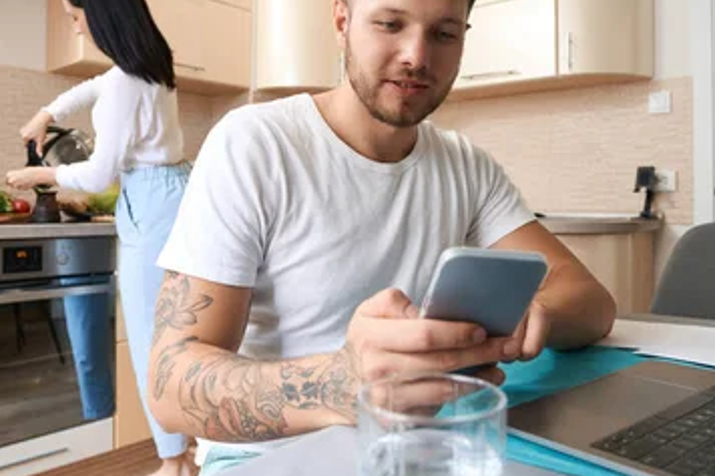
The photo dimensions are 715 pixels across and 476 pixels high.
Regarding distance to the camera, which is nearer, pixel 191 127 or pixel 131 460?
pixel 131 460

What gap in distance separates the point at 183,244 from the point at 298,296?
0.60 feet

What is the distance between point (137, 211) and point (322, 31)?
5.14 ft

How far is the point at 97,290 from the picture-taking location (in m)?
2.15

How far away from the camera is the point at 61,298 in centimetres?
206

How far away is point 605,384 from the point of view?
2.27 ft

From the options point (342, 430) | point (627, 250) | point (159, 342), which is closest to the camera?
point (342, 430)

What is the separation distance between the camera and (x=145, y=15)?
6.10 feet

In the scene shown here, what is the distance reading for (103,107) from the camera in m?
1.87

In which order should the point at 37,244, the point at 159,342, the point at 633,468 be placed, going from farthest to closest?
the point at 37,244, the point at 159,342, the point at 633,468

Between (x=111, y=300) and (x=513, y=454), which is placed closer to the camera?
(x=513, y=454)

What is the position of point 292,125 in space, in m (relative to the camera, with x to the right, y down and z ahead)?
(-0.10, -0.18, 0.97)

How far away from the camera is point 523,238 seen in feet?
3.72

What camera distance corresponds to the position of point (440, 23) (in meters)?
0.95

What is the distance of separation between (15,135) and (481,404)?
8.52 feet

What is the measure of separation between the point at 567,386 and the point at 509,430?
0.55 feet

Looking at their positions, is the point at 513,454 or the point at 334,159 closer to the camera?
the point at 513,454

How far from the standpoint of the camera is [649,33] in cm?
276

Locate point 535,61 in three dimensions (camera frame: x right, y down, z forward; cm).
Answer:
(80, -79, 279)

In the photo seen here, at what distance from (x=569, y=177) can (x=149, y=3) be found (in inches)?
82.5

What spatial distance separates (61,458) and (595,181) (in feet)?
8.12

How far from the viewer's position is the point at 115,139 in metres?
1.87

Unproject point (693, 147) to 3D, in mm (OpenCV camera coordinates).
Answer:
(1435, -390, 2691)
